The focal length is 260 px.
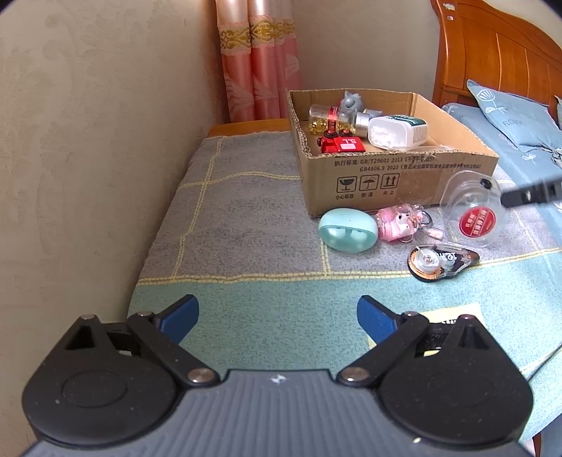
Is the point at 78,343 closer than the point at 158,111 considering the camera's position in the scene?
Yes

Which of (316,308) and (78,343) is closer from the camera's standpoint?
(78,343)

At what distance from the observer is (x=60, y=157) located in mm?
145

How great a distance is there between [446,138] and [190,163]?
0.41m

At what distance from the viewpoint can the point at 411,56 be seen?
3.091 feet

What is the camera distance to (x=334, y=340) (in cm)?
19.1

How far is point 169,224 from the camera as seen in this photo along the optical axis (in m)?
0.30

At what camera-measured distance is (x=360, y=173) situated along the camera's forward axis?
0.24 m

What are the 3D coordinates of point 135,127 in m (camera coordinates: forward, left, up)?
(0.252, 0.165, 0.126)

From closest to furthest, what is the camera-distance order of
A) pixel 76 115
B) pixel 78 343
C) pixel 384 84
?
pixel 78 343 < pixel 76 115 < pixel 384 84

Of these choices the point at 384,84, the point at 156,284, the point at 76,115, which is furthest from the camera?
the point at 384,84

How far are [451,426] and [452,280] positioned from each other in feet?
0.73

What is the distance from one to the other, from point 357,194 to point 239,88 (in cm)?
43.4

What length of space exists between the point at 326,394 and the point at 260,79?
0.62m

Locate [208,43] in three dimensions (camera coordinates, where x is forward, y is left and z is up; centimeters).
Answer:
(46.2, 15.9, 44.0)

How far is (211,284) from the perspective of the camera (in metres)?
0.23

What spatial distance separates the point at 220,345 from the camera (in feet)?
0.64

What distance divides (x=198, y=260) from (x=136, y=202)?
10.3 centimetres

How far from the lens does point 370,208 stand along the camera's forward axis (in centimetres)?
27.6

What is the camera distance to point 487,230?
0.725ft

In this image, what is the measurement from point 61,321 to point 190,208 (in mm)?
203

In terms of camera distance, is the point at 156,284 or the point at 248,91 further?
the point at 248,91

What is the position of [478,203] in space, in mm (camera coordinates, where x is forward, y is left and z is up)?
(209, -203, 34)
